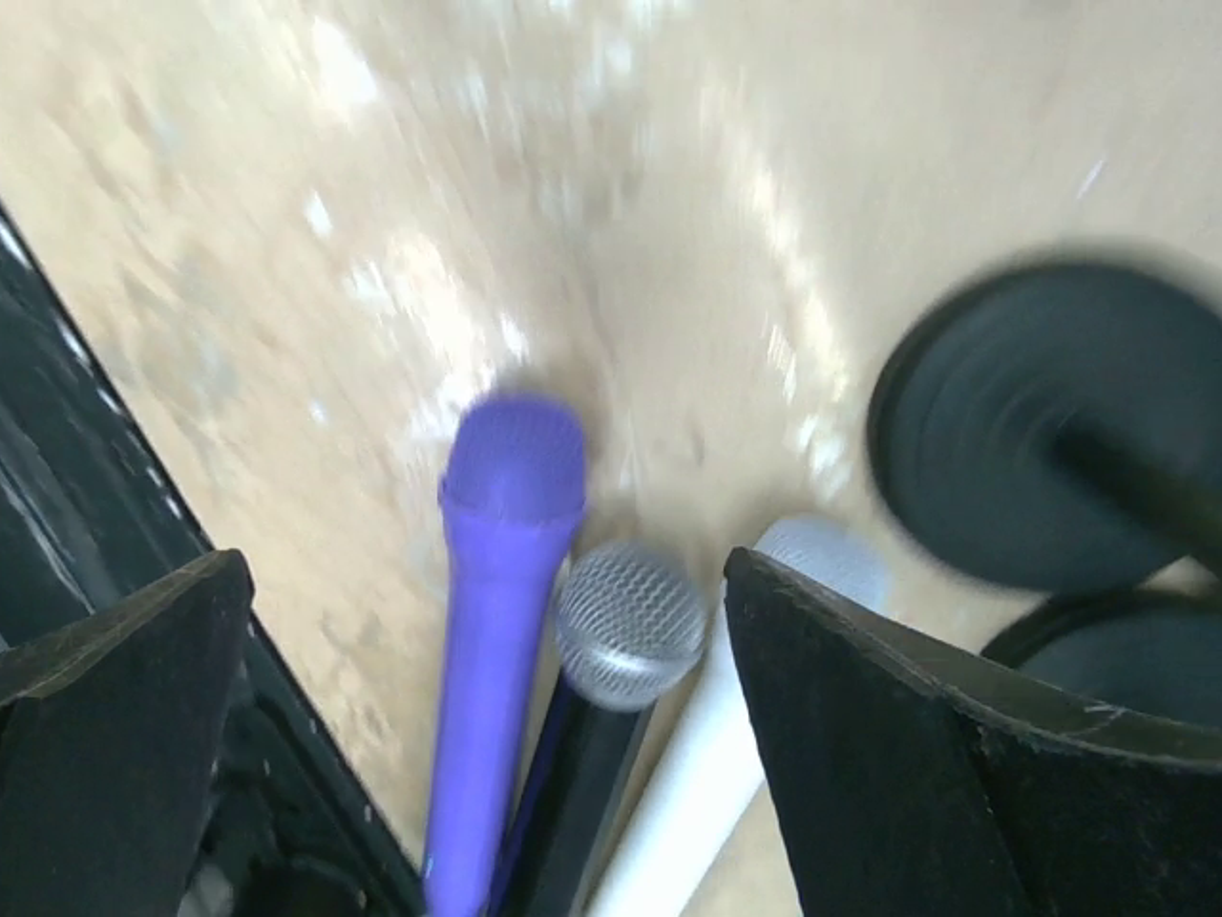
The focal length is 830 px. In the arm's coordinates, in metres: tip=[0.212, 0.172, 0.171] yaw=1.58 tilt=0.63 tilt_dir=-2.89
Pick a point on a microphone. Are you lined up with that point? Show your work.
Microphone: at (518, 463)
Where the gripper would land if lowered vertically: (545, 483)
Gap right in the picture ~ -0.008 m
Gap up in the picture ~ 0.006 m
Picture right, in the arm's axes = (cos(yaw), sin(yaw)) = (cos(1.58), sin(1.58)) = (-0.009, 1.000)
Picture up, in the arm's axes = (-sin(yaw), cos(yaw)) = (-1.000, -0.009)
Move = gap right * picture right + gap up * picture up = -0.008 * (-0.009, 1.000) + 0.006 * (-1.000, -0.009) = (-0.006, -0.008) m
Goal = tip + move = (0.212, 0.172) + (-0.006, -0.008) = (0.206, 0.164) m
Distance to move = sqrt((-0.006)**2 + (-0.008)**2) = 0.010 m
Lined up (within 0.02 m)? 0.010 < 0.02, so yes
